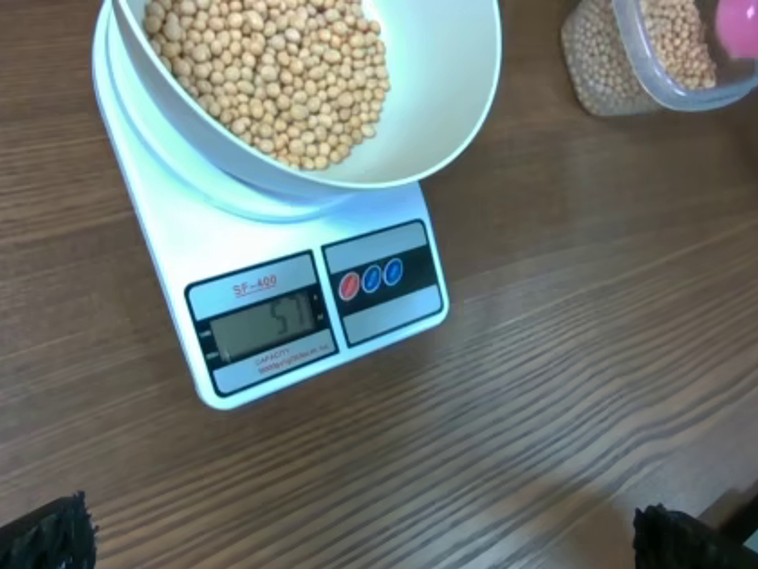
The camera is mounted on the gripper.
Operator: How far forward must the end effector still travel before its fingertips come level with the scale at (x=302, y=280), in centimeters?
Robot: 20.2 cm more.
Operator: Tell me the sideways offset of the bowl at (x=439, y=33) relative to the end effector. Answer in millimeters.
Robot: Estimate: 30 mm right.
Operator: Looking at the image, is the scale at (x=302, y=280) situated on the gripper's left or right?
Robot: Left, I think.
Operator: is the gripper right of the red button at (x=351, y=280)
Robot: Yes
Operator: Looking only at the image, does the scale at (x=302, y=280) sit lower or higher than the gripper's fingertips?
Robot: In the image, the scale at (x=302, y=280) appears higher than the gripper's fingertips.
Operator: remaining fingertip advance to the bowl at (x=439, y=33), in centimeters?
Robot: The bowl at (x=439, y=33): 24.5 cm.
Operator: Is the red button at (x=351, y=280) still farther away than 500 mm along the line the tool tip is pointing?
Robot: No
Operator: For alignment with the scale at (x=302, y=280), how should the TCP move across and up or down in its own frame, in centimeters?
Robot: The gripper should go 3.8 cm left and 3.6 cm down.
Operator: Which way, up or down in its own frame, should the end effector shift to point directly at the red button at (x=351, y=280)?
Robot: It's down in the gripper's frame.
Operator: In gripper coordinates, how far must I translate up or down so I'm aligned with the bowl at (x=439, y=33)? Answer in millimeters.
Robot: The gripper's vertical error to the bowl at (x=439, y=33), expressed in its own frame, is 76 mm up.
